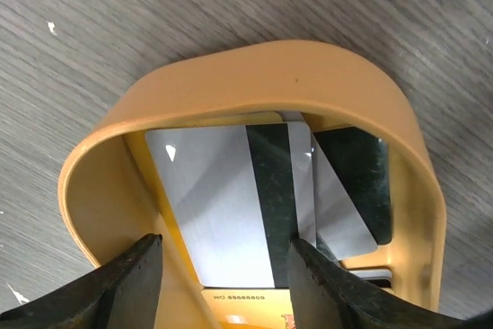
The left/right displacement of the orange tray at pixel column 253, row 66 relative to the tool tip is 0.8 cm right.
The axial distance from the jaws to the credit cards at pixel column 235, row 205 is 0.6 cm.
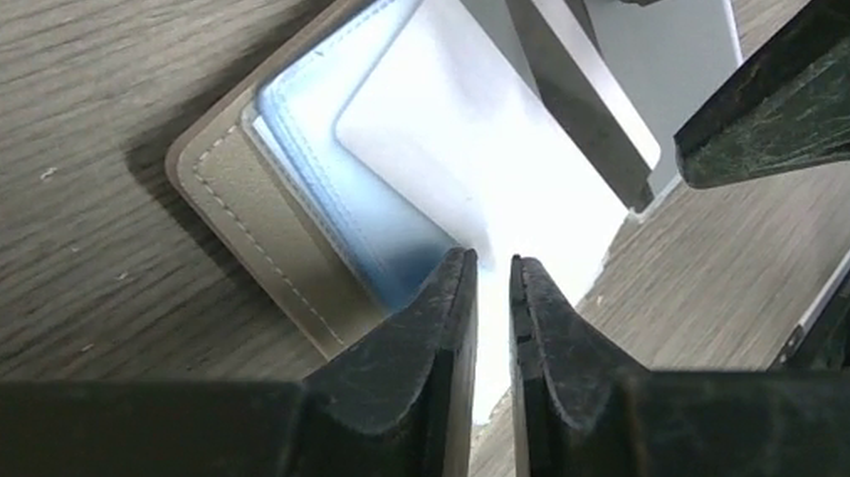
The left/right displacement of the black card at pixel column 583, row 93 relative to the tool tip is 2.1 cm right.
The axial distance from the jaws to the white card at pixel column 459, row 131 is 1.7 cm.
